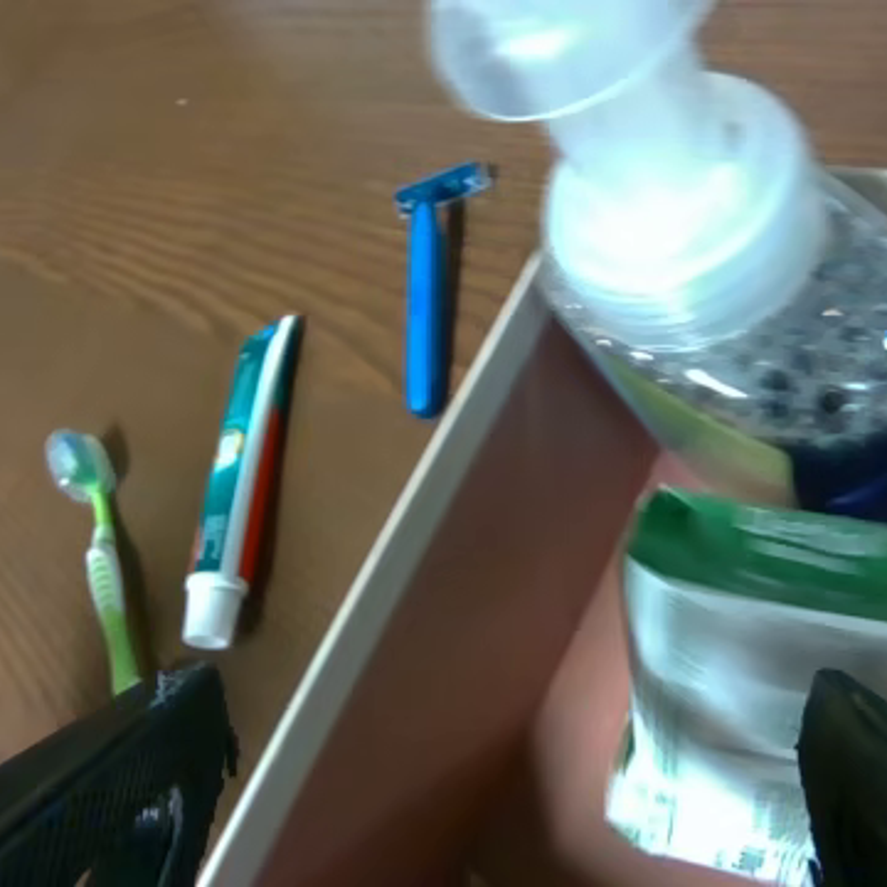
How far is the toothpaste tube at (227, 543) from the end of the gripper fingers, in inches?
8.7 inches

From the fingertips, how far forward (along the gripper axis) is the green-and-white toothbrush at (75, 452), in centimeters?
25.6 centimeters

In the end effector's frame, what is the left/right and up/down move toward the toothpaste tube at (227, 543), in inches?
left 4.0 inches and down 3.3 inches

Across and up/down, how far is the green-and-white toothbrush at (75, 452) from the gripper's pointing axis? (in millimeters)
left 198 millimeters and down 85 millimeters

